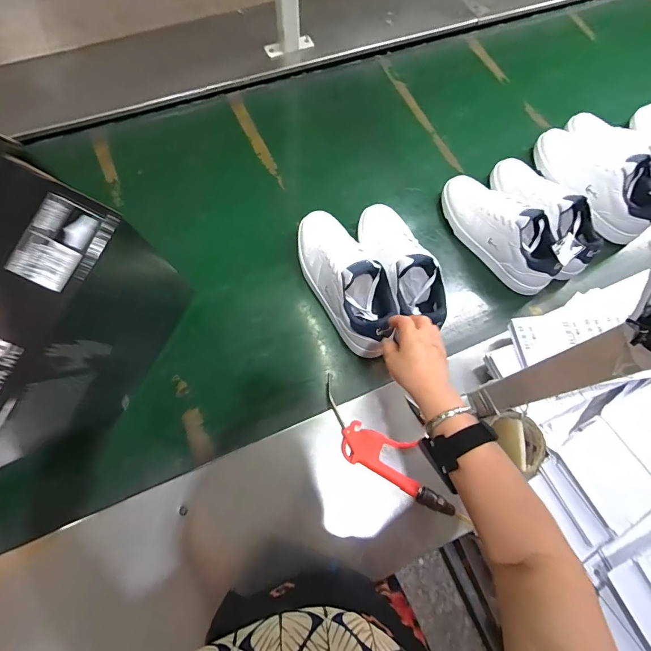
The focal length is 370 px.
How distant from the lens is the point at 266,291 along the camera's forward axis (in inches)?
26.63

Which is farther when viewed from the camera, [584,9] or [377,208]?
[584,9]

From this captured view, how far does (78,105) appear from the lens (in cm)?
83.6

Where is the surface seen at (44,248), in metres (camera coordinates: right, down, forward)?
(-0.210, -0.057, 0.278)

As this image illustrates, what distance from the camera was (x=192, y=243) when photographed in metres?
0.682

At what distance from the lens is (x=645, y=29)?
0.977m

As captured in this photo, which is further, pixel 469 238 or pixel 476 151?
pixel 476 151

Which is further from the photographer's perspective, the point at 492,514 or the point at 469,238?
the point at 469,238

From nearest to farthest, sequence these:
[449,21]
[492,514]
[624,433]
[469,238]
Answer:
[492,514], [624,433], [469,238], [449,21]

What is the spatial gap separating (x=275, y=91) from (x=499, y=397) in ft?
2.675

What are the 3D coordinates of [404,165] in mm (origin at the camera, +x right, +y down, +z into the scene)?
(171, -346, 805)

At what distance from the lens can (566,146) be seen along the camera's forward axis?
0.770 m

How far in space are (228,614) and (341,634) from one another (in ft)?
0.521

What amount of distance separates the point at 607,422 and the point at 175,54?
114.8 cm

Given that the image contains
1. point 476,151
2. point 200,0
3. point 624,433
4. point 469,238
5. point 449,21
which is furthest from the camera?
point 200,0

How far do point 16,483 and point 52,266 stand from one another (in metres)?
0.444

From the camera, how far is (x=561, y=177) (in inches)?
30.08

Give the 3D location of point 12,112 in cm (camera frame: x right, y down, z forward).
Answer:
(-66.1, -44.8, 78.5)

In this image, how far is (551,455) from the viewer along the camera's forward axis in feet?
1.839

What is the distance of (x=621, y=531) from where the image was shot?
0.533 m

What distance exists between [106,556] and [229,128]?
0.802m

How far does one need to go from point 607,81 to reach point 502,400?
36.07 inches

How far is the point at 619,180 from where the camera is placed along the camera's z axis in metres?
0.686
